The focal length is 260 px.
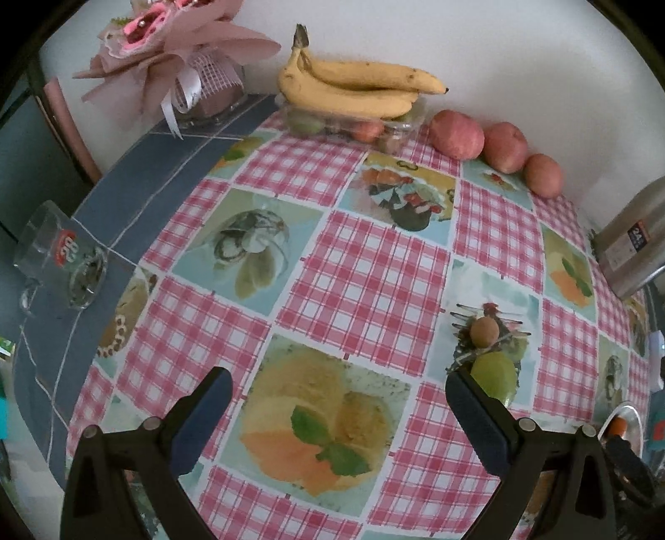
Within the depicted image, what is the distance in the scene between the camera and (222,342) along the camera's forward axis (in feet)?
0.607

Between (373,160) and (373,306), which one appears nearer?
(373,306)

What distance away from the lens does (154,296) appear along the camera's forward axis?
0.201 metres

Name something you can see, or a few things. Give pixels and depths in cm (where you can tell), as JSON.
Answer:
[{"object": "green fruit", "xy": [494, 374], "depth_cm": 14.4}, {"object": "small brown fruit", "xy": [484, 330], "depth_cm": 17.5}, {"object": "bouquet", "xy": [173, 54]}, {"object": "glass mug", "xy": [60, 260]}]

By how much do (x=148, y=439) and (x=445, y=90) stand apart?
0.411m

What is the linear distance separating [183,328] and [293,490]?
157mm

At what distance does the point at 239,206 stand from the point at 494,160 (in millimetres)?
345

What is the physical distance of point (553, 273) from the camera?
22.2 centimetres

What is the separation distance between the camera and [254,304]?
0.201 m

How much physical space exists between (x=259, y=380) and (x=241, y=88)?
467 mm

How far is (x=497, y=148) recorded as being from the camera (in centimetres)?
27.9

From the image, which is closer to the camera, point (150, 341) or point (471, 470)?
point (471, 470)

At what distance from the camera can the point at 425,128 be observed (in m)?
0.344

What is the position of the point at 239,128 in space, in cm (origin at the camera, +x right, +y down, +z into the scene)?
(-14.3, -22.1, 33.3)

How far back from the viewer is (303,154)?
0.291 meters

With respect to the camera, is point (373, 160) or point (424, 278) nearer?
point (424, 278)

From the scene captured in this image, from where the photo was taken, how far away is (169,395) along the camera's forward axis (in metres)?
0.161

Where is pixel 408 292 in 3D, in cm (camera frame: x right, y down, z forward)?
(6.4, 1.8, 20.9)
